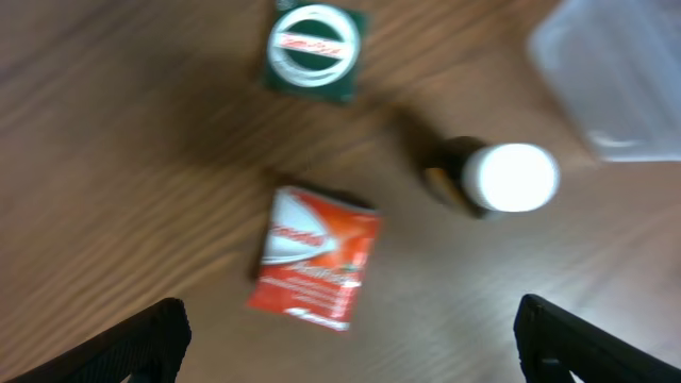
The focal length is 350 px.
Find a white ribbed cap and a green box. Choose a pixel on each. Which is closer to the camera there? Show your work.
White ribbed cap: at (512, 173), depth ≈ 14.7 cm
Green box: at (317, 30), depth ≈ 23.6 cm
Compare the depths: 14.7 < 23.6
Closer to the camera: white ribbed cap
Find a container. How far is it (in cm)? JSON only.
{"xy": [607, 42], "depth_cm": 17.6}
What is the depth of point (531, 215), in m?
0.255
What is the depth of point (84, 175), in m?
0.279
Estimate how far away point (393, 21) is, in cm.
26.0
